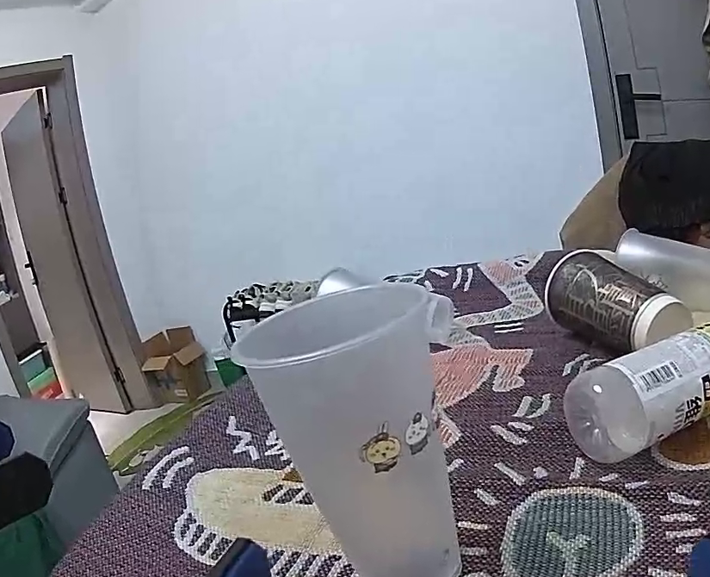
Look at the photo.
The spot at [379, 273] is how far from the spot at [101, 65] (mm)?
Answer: The distance is about 2076mm.
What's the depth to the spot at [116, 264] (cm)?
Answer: 297.4cm or so.
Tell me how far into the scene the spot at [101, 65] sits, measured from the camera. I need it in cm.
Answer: I'd estimate 261.9cm.
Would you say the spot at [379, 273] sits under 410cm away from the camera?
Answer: yes
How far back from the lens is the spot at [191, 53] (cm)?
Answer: 235.2cm or so.
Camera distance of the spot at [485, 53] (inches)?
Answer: Around 70.8in.
